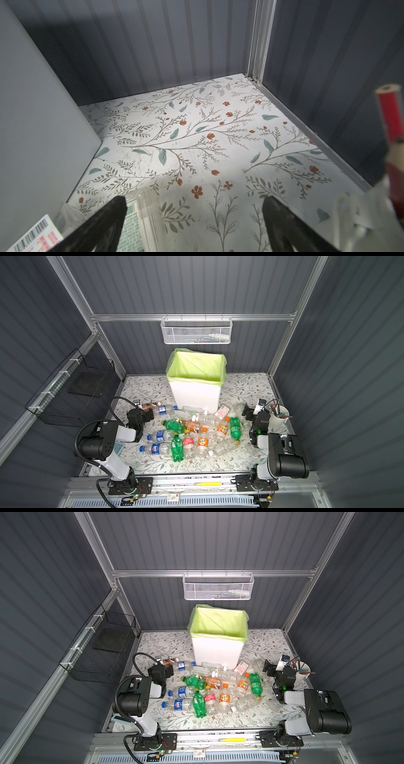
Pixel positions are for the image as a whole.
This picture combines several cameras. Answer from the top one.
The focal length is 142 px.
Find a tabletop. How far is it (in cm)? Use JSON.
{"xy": [196, 142], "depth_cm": 27.2}
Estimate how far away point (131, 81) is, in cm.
45.2
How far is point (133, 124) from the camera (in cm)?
33.7
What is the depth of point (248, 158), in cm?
23.4
